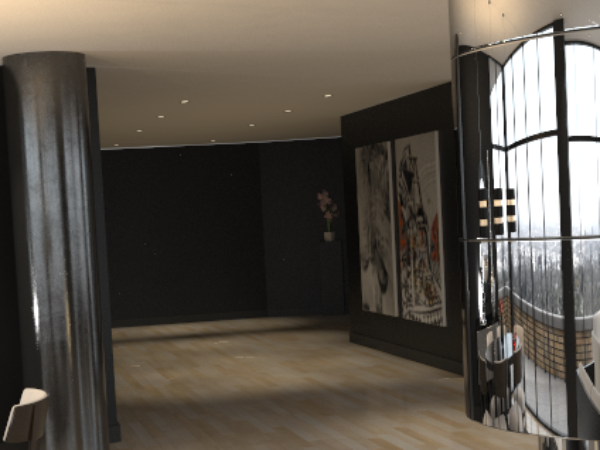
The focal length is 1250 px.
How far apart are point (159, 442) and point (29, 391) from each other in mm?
2951

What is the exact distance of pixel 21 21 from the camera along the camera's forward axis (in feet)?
22.5

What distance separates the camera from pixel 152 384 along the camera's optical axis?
1218 centimetres

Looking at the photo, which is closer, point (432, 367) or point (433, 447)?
point (433, 447)

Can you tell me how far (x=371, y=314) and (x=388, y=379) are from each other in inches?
108

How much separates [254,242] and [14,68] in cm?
1159

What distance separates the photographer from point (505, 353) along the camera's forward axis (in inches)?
153

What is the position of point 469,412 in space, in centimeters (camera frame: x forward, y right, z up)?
(415, 56, -62)

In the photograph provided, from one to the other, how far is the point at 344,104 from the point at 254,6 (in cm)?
670

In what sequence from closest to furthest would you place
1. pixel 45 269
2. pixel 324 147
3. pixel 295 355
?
pixel 45 269, pixel 295 355, pixel 324 147

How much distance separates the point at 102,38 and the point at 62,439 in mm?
2602

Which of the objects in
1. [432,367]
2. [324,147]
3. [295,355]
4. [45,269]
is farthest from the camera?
[324,147]

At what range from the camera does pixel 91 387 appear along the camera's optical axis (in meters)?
8.17

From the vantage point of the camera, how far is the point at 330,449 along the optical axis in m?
8.41

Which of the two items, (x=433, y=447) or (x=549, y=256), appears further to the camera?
(x=433, y=447)

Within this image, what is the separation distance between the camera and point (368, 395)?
1079cm

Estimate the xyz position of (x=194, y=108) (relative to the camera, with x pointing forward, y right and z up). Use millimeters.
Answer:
(12907, -1091, 1196)

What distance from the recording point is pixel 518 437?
8.53 metres

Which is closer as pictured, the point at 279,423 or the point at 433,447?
the point at 433,447

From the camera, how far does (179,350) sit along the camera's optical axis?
15.3m

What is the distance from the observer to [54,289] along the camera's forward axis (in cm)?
806

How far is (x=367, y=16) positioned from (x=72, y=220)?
90.7 inches

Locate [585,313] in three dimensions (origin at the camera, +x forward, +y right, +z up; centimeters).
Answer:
(369, 82, -26)
